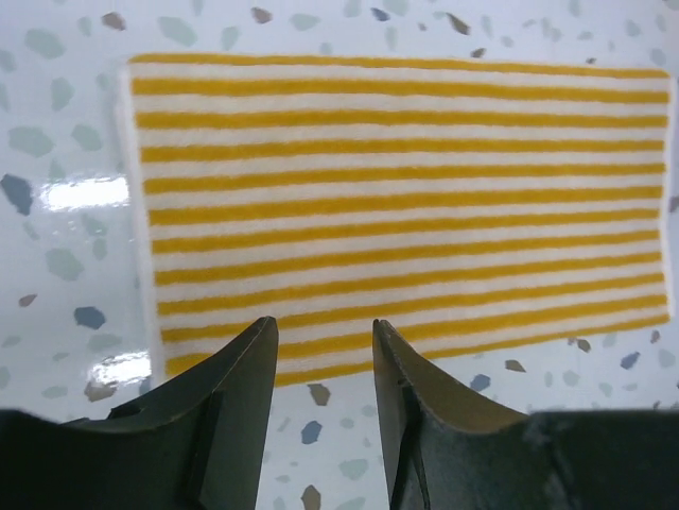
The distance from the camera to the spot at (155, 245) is 0.231m.
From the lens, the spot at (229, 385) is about 0.087m away.
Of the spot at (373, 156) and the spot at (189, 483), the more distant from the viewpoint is the spot at (373, 156).
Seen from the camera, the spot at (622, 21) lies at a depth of 0.301m.
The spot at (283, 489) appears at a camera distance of 0.260m.
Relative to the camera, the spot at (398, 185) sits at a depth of 0.265m.
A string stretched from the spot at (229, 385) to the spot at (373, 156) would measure 0.200m.
